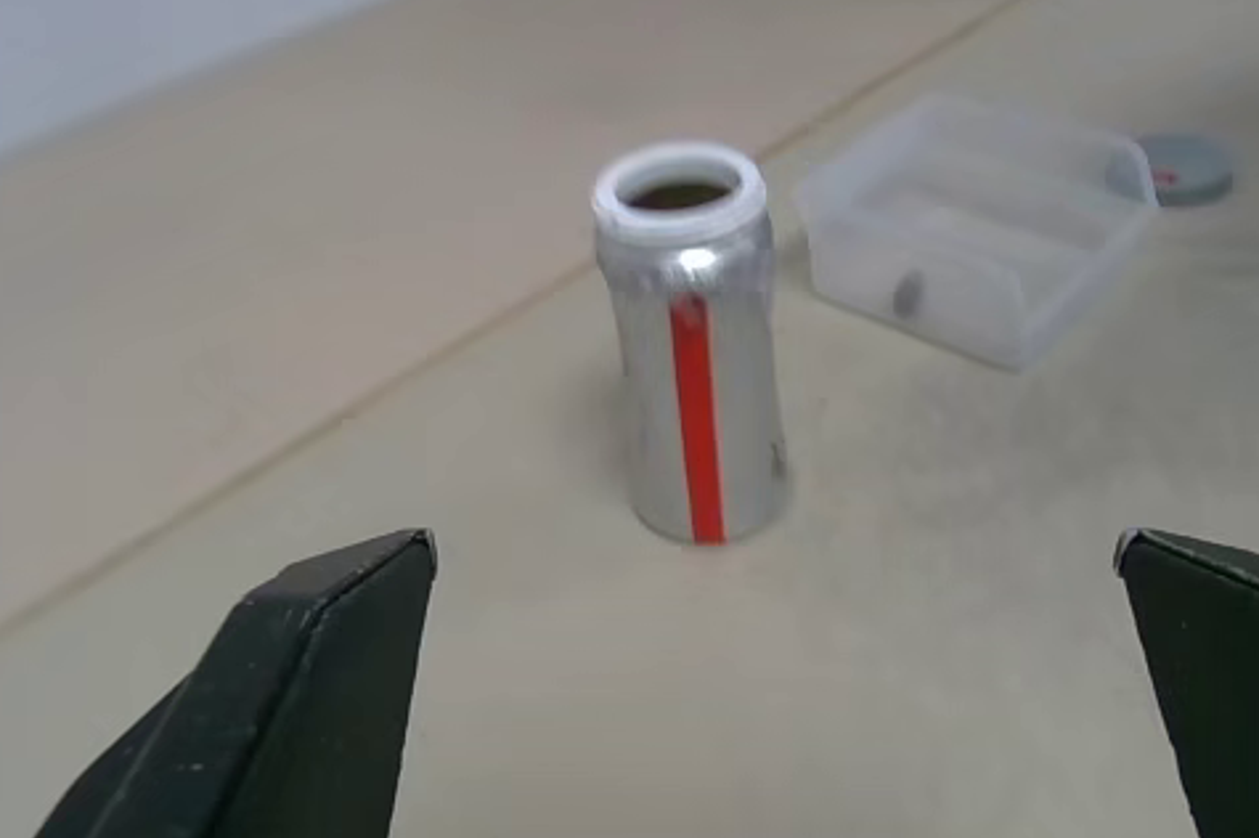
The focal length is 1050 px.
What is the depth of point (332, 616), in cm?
7.5
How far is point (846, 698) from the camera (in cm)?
26.4
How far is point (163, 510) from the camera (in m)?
0.340
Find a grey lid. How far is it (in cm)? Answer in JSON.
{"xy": [1186, 168], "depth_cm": 41.8}
